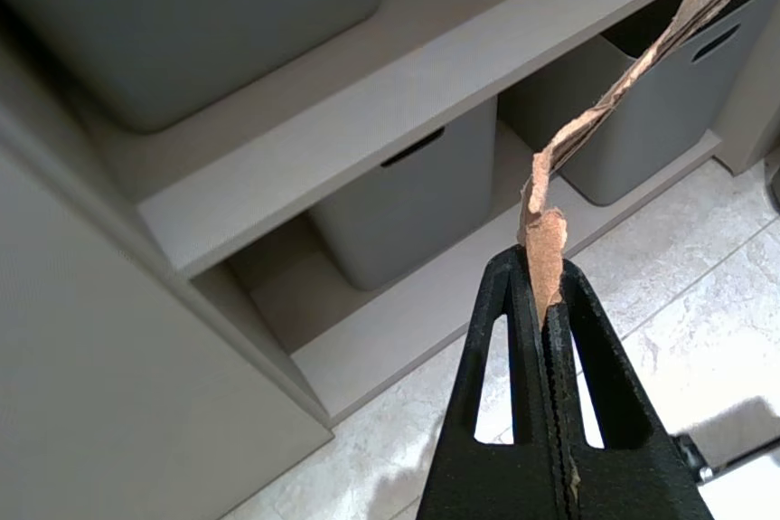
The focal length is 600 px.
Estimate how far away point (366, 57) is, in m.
0.487
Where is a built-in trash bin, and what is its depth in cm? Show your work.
Position in the image: (394, 217)
Edge pixels: (332, 256), (493, 156)
Size in the image = sqrt((493 - 332)**2 + (256 - 156)**2) = 190 px
Actual size ~ 23.3 cm
Depth = focal length * actual size / size in the image = 600 * 23.3 / 190 = 73.6 cm
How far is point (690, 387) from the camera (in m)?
0.809
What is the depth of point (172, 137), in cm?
45.0
